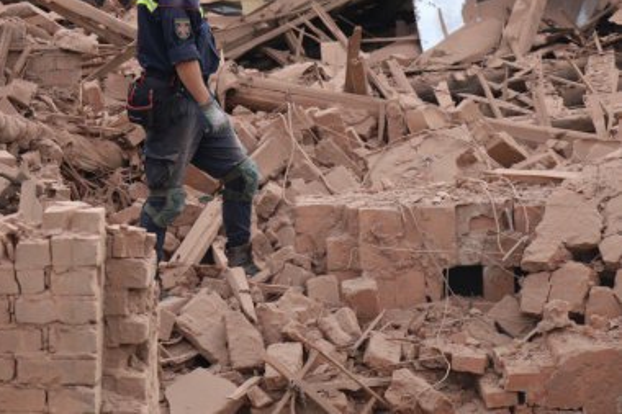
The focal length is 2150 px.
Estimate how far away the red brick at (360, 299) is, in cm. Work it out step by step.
Opposite edges: (362, 276), (362, 322)
Real size ≈ 22.0 cm
Size in the image = 322 - 276 = 46 px
Distance from the camera = focal length * real size / size in the image = 2150 * 22.0 / 46 = 1028.3 cm
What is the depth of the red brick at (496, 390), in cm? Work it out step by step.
Opposite edges: (478, 392), (516, 393)
Real size ≈ 16.9 cm
Size in the image = sqrt((516 - 478)^2 + (393 - 392)^2) = 38 px
Distance from the camera = focal length * real size / size in the image = 2150 * 16.9 / 38 = 956.2 cm
